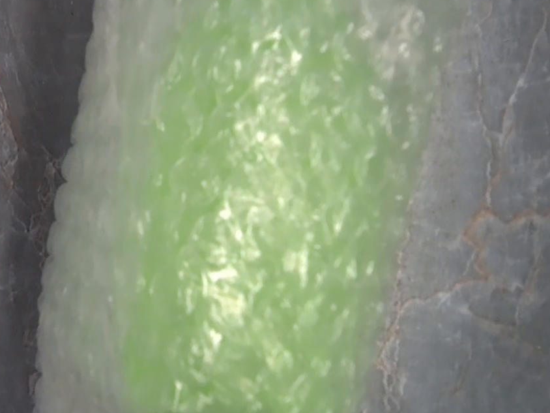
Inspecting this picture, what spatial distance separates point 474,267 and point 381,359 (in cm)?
4.6

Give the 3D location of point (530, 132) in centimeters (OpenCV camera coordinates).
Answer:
(8.6, -2.5, 19.1)

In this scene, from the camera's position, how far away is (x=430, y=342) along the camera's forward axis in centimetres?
19.2

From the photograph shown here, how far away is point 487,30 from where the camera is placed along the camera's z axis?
0.185 metres

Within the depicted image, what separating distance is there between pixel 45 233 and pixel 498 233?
172 mm

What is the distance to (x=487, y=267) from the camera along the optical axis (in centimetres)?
19.3

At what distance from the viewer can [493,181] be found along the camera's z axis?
19.1 centimetres

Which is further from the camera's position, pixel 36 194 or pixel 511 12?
pixel 511 12

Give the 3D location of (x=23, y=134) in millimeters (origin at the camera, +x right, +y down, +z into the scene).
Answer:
(-99, -27, 156)

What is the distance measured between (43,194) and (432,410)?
171 mm

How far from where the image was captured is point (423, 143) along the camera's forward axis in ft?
0.600

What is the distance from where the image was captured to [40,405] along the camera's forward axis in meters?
0.166

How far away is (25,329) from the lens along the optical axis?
0.163 m

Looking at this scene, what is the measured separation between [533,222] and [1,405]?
218 mm

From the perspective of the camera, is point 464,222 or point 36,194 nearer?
point 36,194

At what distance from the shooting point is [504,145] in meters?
0.190
